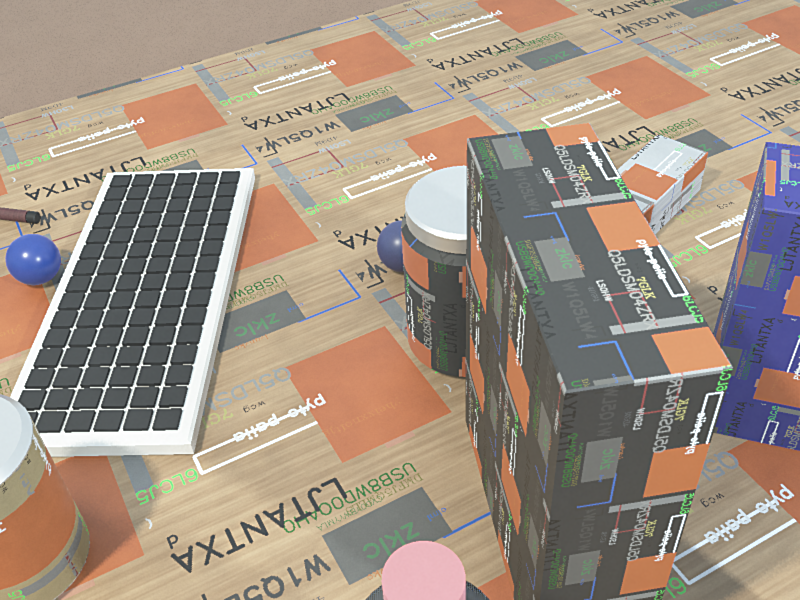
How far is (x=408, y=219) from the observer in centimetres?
54.3

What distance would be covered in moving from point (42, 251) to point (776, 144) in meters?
0.52

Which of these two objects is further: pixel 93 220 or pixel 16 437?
pixel 93 220

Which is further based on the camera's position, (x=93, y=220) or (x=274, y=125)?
(x=274, y=125)

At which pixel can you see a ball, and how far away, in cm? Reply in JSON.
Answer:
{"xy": [33, 259], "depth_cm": 67.0}

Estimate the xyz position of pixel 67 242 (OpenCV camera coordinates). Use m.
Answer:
(-0.275, -0.047, 0.735)

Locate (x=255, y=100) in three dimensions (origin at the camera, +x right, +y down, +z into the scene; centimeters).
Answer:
(-14.4, -19.9, 88.8)

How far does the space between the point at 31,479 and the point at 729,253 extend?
1.692 feet

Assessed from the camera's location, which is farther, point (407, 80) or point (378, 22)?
point (378, 22)

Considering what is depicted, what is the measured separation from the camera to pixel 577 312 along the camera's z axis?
33.9 centimetres

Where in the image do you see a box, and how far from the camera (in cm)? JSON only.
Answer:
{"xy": [580, 370], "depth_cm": 31.8}

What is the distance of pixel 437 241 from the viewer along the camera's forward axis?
1.732 feet

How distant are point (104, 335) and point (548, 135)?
14.13 inches

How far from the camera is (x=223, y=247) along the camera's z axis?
698 millimetres

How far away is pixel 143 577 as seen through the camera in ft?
1.66

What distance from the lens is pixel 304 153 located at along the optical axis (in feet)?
2.67

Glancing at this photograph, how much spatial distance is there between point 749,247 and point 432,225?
0.18 metres

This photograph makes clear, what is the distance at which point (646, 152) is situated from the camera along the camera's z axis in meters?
0.72

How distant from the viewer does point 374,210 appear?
747mm
